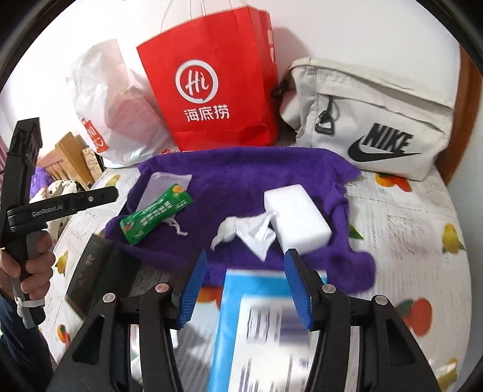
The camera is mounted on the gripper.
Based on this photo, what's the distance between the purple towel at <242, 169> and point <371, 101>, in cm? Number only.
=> 24.6
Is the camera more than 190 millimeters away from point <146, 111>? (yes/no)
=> Yes.
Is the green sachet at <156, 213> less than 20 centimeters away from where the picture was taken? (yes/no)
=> No.
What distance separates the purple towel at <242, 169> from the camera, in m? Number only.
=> 0.316
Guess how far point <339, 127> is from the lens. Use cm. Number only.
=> 24.3
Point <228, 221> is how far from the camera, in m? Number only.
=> 0.230
